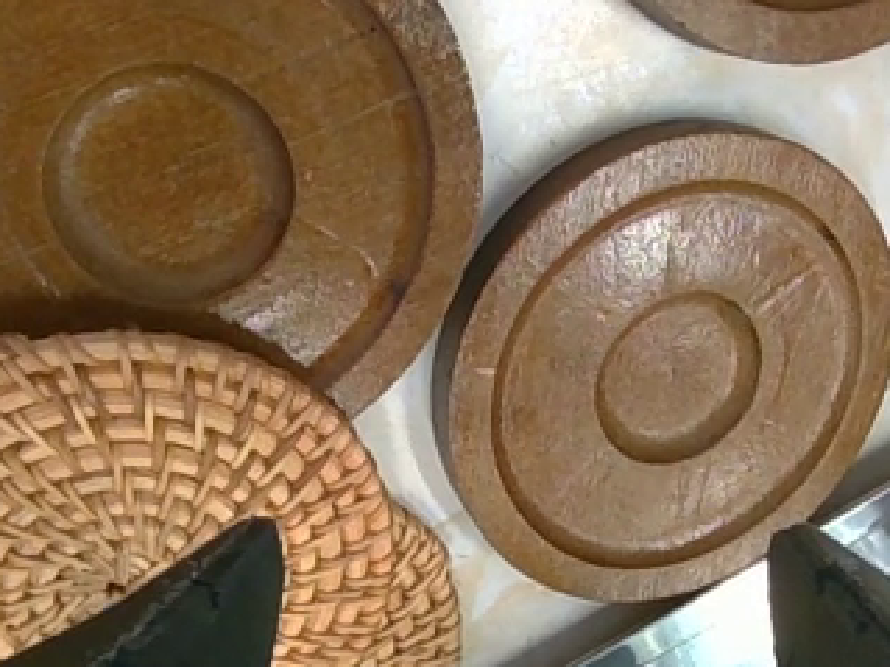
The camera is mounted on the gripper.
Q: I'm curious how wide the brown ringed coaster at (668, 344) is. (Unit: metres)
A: 0.11 m
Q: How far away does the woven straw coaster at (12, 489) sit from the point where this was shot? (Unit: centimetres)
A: 18 cm
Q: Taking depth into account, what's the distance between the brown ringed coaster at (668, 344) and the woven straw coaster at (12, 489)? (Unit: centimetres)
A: 13 cm
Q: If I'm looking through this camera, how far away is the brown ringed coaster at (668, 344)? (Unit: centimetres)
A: 24 cm
